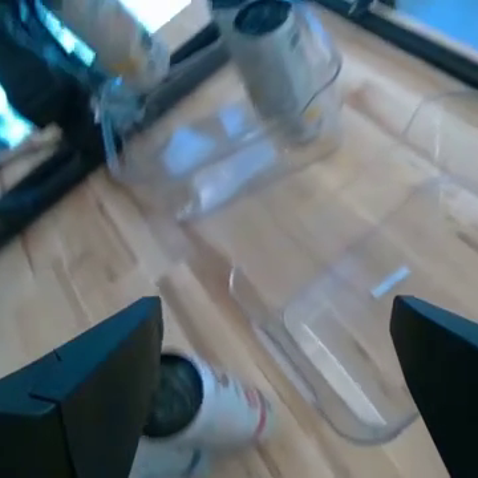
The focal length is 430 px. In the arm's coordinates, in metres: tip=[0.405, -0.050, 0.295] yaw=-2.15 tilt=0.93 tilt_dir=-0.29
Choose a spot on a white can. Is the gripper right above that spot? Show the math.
White can: at (231, 422)
Going straight down, the gripper lands at: (389, 429)
Gap right in the picture ≈ -0.096 m
Gap up in the picture ≈ -0.001 m
Picture right, in the arm's axes = (cos(yaw), sin(yaw)) = (cos(-2.15), sin(-2.15)) = (-0.547, -0.837)
Picture up, in the arm's axes = (-sin(yaw), cos(yaw)) = (0.837, -0.547)
Move = gap right × picture right + gap up × picture up = -0.096 × (-0.547, -0.837) + (-0.001) × (0.837, -0.547) = (0.052, 0.081) m
Target = tip + move = (0.405, -0.050) + (0.052, 0.081) = (0.457, 0.031) m
Length of the move = √(0.052² + 0.081²) = 0.096 m
Lined up (within 0.02 m)? 0.096 ≥ 0.02, so no
